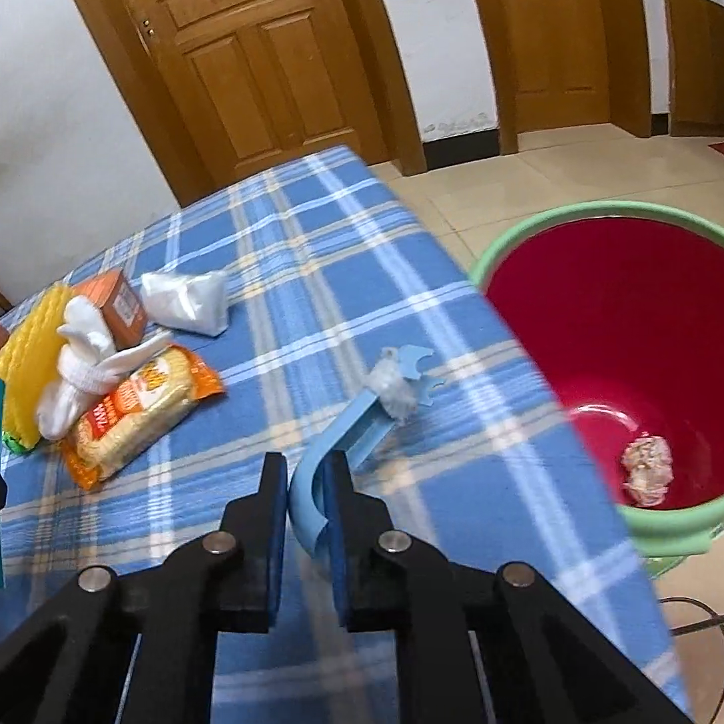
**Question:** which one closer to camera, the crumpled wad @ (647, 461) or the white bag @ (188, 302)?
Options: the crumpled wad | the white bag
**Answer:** the white bag

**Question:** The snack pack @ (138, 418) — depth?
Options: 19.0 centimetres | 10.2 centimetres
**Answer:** 19.0 centimetres

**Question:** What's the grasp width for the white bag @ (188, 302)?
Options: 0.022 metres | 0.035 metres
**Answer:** 0.035 metres

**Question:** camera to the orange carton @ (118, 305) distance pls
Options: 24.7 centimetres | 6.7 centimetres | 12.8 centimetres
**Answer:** 24.7 centimetres

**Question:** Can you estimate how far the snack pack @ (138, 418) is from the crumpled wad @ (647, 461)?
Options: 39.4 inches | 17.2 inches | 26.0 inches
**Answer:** 17.2 inches

